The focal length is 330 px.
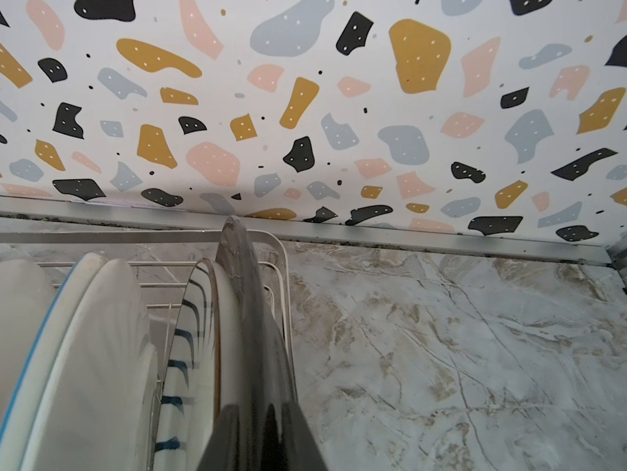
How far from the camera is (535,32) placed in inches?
10.40

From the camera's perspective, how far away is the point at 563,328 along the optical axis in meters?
0.386

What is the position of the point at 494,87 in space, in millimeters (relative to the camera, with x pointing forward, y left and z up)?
(298, -143, 113)

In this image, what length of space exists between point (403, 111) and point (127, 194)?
317mm

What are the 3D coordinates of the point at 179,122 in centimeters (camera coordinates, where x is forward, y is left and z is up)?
(30.4, 13.1, 10.2)

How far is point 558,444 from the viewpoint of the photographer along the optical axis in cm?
32.5

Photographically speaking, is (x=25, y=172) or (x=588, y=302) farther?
(x=588, y=302)

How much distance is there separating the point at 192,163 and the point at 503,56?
0.940 feet

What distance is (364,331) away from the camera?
344 mm

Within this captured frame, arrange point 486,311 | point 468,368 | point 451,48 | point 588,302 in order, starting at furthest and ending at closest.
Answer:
point 588,302
point 486,311
point 468,368
point 451,48

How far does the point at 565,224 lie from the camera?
447 millimetres

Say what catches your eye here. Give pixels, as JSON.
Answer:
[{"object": "dark plate", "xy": [251, 327]}]

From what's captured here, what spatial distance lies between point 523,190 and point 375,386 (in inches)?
9.91

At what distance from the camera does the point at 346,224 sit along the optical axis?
0.434 m

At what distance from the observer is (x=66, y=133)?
11.93 inches

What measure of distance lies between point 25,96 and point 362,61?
0.997 feet

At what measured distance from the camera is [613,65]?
11.39 inches

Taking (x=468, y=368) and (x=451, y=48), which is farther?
(x=468, y=368)
